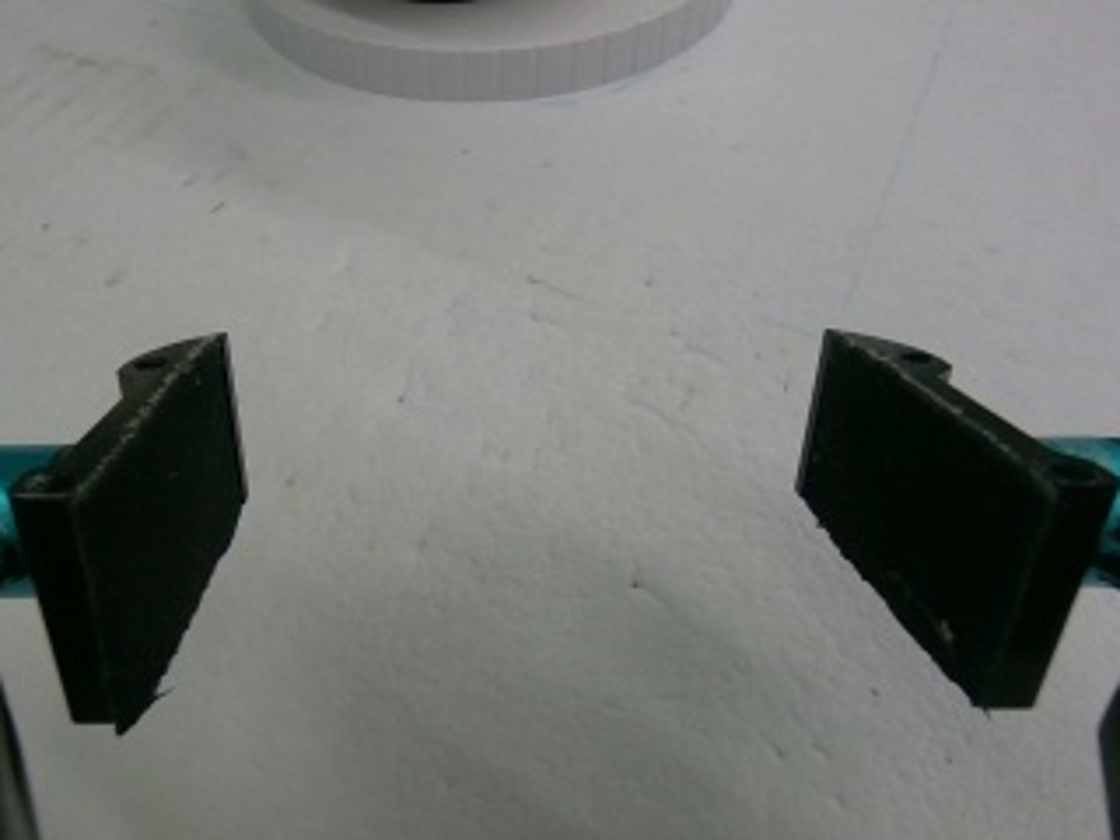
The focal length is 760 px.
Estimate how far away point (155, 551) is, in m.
0.082
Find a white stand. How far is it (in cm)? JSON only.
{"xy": [491, 47], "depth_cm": 20.6}
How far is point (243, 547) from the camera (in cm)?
13.6
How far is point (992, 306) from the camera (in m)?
0.162
